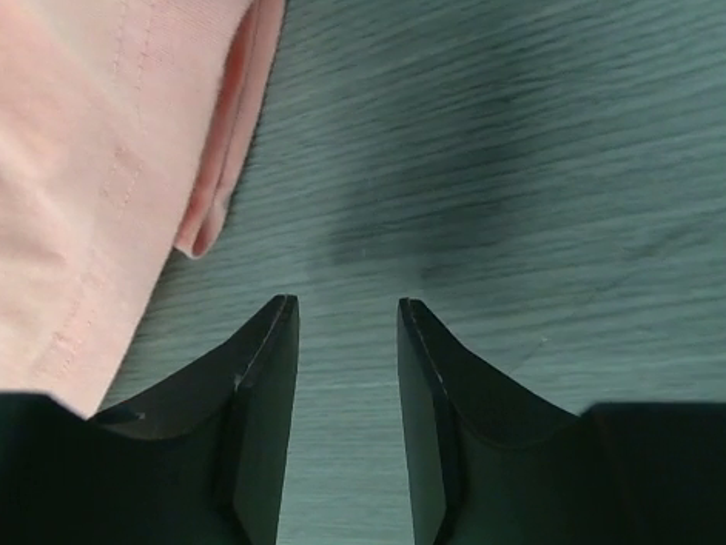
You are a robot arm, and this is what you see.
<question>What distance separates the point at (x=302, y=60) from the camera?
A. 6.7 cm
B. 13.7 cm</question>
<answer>B</answer>
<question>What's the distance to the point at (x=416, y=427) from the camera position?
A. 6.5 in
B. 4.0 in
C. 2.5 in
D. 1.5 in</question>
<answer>B</answer>
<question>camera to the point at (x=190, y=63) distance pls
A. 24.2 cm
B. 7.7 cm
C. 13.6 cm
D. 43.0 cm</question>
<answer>C</answer>
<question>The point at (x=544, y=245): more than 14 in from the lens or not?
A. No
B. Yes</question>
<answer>A</answer>
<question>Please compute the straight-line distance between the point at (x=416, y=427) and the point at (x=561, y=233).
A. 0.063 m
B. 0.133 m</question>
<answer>A</answer>
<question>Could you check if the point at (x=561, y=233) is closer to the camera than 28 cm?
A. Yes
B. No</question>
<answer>A</answer>
